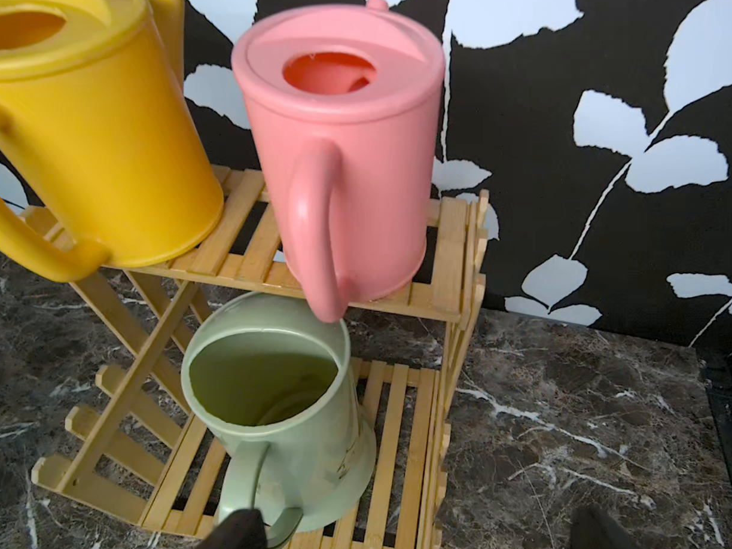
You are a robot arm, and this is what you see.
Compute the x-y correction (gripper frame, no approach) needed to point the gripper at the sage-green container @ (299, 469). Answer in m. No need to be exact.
0.09 left, 0.16 down
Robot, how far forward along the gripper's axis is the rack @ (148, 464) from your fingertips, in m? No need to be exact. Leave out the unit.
0.23
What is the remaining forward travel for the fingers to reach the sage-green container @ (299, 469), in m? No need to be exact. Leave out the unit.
0.15
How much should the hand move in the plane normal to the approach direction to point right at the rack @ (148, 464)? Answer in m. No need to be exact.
0.27 left, 0.24 down
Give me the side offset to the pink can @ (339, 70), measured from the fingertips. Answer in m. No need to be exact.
0.04 left
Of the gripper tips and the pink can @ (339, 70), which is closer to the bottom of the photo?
the gripper tips
